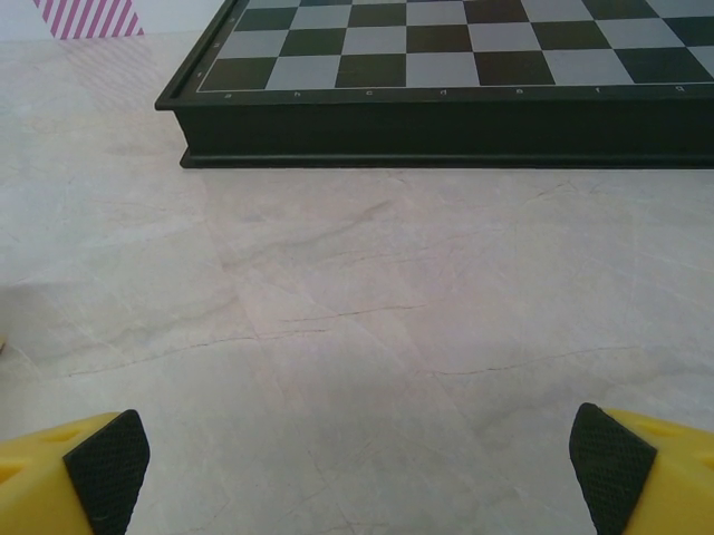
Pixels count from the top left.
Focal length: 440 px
| the spot at (x=307, y=408) distance from lens | 17.0 cm. |
| distance from camera to the spot at (x=531, y=225) | 22.4 cm. |
| viewer distance to the spot at (x=391, y=444) | 16.0 cm. |
| the spot at (x=391, y=444) to the spot at (x=531, y=225) dist | 13.3 cm. |
